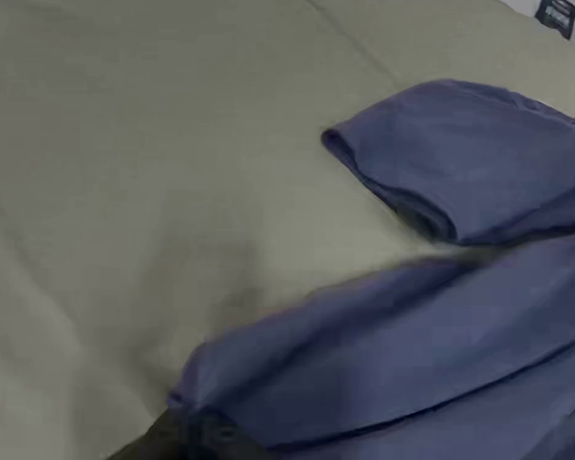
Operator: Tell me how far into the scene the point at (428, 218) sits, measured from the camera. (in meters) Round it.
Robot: 0.17
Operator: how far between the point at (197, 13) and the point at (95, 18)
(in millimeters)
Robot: 103
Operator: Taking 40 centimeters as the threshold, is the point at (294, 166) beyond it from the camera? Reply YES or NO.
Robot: NO
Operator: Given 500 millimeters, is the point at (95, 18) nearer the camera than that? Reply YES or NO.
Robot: YES
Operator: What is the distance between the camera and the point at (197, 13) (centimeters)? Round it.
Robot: 28
